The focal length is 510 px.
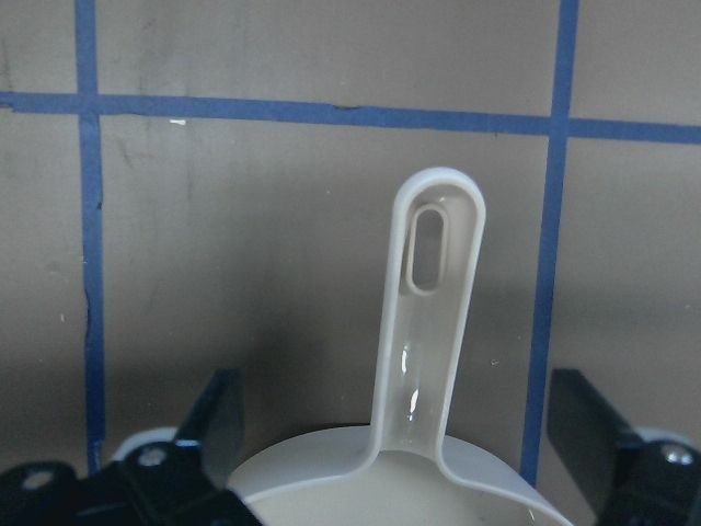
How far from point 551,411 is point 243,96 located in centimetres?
20.4

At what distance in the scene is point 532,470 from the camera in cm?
27.7

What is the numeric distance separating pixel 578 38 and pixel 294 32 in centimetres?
14.7

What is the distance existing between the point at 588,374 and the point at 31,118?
32.0cm

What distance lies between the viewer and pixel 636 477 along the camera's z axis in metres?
0.094

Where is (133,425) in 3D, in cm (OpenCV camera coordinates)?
(-11.8, 8.7, 26.8)

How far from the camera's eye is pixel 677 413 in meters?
0.277

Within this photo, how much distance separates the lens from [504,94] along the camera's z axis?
263mm

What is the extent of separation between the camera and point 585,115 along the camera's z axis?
0.265 meters

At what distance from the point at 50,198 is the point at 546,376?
0.275 metres

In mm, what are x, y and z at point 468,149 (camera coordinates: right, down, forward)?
(59, -58, 264)

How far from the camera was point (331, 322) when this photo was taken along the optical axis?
0.268m

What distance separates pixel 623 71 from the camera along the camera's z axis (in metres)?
0.264

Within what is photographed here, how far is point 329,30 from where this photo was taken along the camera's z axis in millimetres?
257

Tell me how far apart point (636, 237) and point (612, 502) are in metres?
0.216

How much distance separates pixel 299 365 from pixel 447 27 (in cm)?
19.1

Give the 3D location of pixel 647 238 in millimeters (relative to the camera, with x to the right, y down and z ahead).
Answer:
(157, -12, 271)

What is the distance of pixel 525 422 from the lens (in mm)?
275
